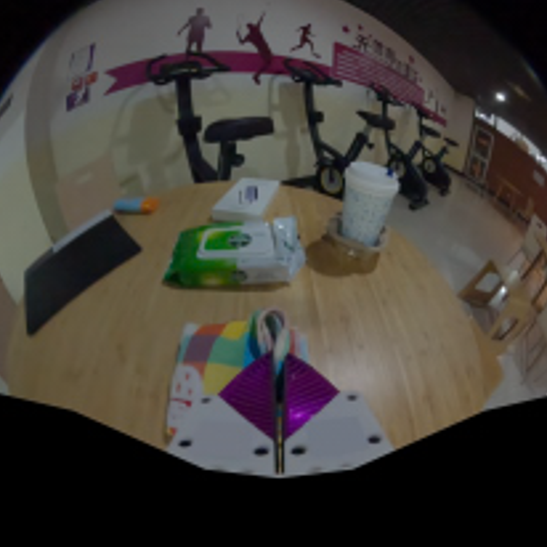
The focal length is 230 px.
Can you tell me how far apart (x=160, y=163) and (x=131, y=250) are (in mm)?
1584

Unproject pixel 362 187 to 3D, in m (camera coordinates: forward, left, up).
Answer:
(0.303, -0.128, 0.124)

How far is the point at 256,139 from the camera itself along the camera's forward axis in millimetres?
1906

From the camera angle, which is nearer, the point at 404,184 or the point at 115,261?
the point at 115,261

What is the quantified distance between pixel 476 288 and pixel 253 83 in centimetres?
245.2

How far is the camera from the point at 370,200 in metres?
0.311

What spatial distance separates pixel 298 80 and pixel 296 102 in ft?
1.434

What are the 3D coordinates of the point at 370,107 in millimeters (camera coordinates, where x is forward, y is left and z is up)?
(2310, -1289, 2221)

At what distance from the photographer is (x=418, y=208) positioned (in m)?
2.455

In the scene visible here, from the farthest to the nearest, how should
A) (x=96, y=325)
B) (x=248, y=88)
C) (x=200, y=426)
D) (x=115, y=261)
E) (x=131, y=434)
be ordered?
1. (x=248, y=88)
2. (x=115, y=261)
3. (x=96, y=325)
4. (x=131, y=434)
5. (x=200, y=426)

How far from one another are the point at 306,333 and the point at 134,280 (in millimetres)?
284

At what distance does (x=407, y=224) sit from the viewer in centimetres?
220.2

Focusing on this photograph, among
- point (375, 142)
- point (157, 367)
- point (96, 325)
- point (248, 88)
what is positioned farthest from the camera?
point (375, 142)

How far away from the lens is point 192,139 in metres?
1.193

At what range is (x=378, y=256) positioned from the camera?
0.397 m

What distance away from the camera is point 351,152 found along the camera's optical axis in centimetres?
156.5

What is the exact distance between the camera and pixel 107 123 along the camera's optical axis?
41.61 inches

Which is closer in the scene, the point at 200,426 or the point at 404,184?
the point at 200,426

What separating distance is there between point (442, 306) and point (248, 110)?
207.3 centimetres

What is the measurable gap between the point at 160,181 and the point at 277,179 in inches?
48.09

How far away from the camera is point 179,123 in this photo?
1101mm

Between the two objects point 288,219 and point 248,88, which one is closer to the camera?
point 288,219

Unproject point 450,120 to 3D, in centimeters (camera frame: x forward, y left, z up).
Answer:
(381.2, -489.6, 422.0)
